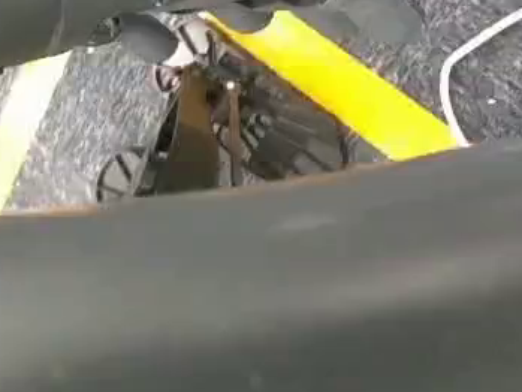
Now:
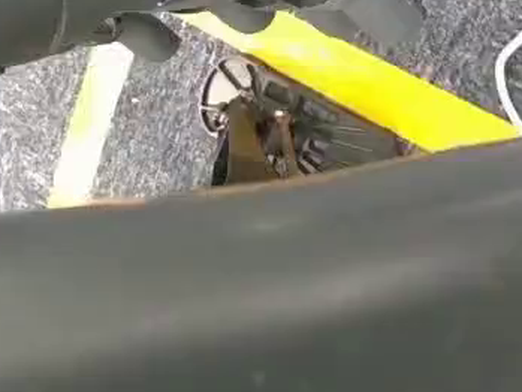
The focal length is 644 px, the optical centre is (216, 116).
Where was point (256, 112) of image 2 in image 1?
[208, 80]
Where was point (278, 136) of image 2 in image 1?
[227, 107]
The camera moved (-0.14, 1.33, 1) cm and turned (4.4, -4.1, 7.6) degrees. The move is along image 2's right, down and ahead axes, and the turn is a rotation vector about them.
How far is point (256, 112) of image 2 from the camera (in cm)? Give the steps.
Match in image 1: (208, 80)
Lens distortion: small
Corrected for the turn = (208, 80) rotated by (-4.4, 4.1, -7.6) degrees = (253, 128)
Parallax in y = 128 - 112 = 16 px
Pixels from centre = 128 - 116 = 12 px
Depth = (focal length × move down - pixels from centre × move ahead) / parallax = (644 × 1.33 - 12 × 1) / 16 = (856.52 - 12) / 16 = 844.52 / 16 = 52.8 cm
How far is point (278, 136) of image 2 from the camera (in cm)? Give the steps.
Match in image 1: (227, 107)
Lens distortion: small
Corrected for the turn = (227, 107) rotated by (-4.4, 4.1, -7.6) degrees = (275, 152)
Parallax in y = 152 - 136 = 16 px
Pixels from centre = 152 - 116 = 36 px
Depth = (focal length × move down - pixels from centre × move ahead) / parallax = (644 × 1.33 - 36 × 1) / 16 = (856.52 - 36) / 16 = 820.52 / 16 = 51.3 cm
